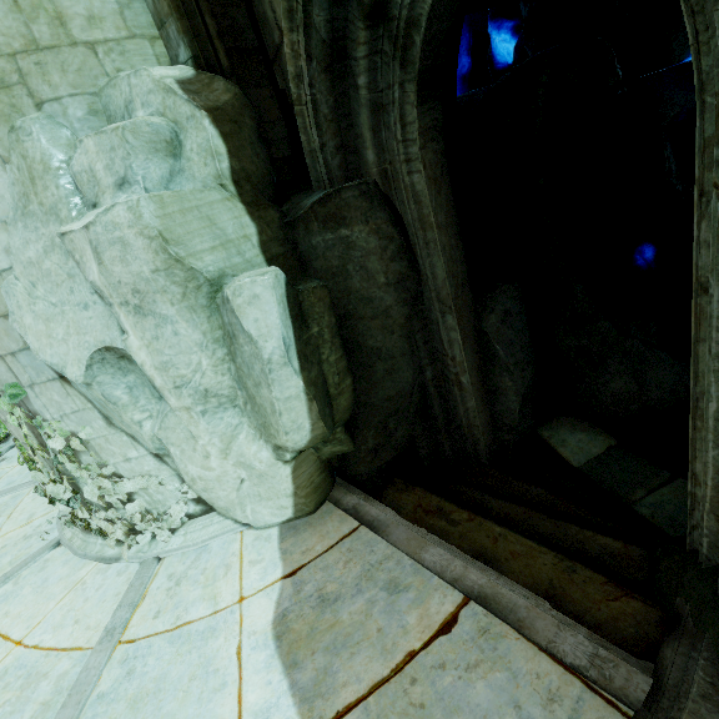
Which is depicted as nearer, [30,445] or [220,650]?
[220,650]

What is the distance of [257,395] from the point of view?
12.6 ft

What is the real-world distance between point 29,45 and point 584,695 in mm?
6459

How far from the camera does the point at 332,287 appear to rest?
423 centimetres

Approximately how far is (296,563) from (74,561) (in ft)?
11.2

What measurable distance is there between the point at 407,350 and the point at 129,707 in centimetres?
418

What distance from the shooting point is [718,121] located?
1.72 meters

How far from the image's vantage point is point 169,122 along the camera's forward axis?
3524mm

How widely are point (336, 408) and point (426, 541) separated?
161cm

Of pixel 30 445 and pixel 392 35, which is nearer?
pixel 392 35

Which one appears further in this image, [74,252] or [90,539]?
[90,539]

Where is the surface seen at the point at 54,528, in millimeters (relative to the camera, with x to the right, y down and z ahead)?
(-4730, 2614, 6413)

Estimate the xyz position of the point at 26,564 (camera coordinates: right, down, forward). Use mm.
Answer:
(-4591, 2829, 5732)

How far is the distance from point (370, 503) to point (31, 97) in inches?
201

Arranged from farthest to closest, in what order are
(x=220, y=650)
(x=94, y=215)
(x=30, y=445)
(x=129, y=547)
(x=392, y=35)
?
(x=129, y=547), (x=30, y=445), (x=220, y=650), (x=94, y=215), (x=392, y=35)

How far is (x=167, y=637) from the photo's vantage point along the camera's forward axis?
4016 mm

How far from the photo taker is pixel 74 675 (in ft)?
13.0

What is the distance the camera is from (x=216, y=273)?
11.4ft

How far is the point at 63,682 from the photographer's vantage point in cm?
395

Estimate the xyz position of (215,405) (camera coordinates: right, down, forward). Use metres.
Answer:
(-1.45, 0.45, 4.08)

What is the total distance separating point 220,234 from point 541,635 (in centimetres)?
411

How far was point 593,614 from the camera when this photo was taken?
3085mm

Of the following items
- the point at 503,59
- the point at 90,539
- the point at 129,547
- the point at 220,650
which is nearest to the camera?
the point at 220,650
